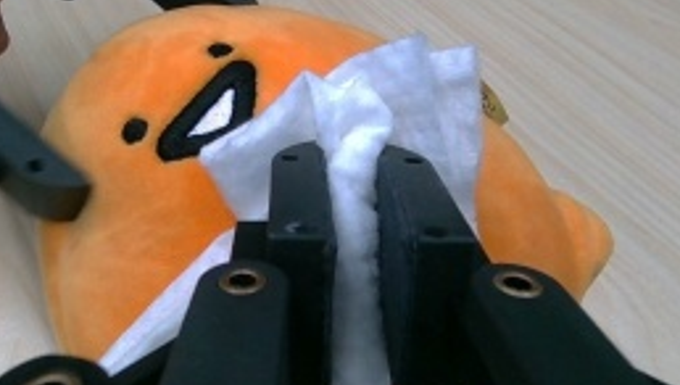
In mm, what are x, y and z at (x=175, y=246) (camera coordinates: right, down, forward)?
(-29, 9, 98)

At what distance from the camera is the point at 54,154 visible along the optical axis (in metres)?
0.118

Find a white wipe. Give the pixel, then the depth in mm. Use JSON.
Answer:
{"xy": [378, 119], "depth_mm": 104}

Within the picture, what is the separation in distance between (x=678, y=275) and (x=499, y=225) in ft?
0.486

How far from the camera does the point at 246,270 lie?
0.225 feet

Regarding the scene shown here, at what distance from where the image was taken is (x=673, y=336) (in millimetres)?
207

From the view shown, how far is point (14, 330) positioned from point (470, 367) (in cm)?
17.3

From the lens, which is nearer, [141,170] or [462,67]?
[141,170]

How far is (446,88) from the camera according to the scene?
12.4cm

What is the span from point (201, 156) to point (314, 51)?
0.036 meters

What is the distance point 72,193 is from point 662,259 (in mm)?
210

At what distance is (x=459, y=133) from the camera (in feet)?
0.389

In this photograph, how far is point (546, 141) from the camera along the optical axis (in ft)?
0.865

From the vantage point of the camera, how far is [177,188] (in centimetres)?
10.0

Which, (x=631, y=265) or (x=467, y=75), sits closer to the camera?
(x=467, y=75)

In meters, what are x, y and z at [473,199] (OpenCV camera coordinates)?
(0.024, 0.001, 0.110)

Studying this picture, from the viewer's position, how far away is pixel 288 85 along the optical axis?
0.108m

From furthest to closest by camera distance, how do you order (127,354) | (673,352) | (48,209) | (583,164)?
(583,164)
(673,352)
(48,209)
(127,354)
